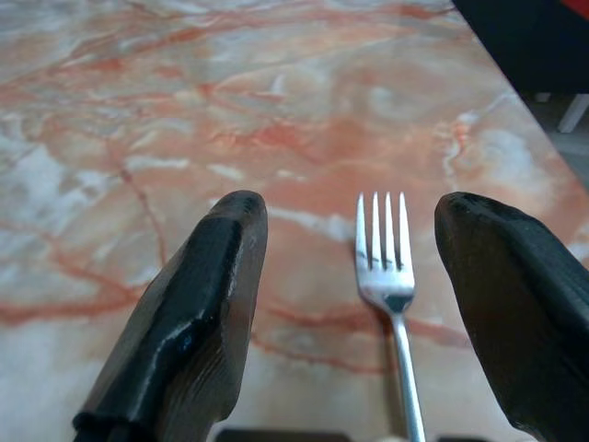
what is distance between the steel fork at pixel (390, 285) and the spot at pixel (101, 286)
[centimeters] Just about 11.3 cm.
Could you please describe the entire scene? A silver-coloured fork with four tines lies on a glossy surface with a marbled pattern of orange, red and white. Two dark gripper fingers extend into view on either side of it. Beyond the edge of the surface, at the upper right, there is a dark area with a small patch of red.
So how much further back is the spot at pixel (363, 170) than the spot at pixel (348, 251), then? [centimeters] Approximately 4.3 cm.
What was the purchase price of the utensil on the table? The photo cannot show that.
Give the depth of the spot at pixel (113, 219) relative to the camera. [centimeters] The camera is 17.2 cm from the spot at pixel (113, 219).
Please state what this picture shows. The picture shows a metal fork lying on a marble-patterned surface between the two dark fingers of a gripper.
closer one? the steel fork at pixel (390, 285) / the spot at pixel (579, 209) The steel fork at pixel (390, 285) is nearer the lens.
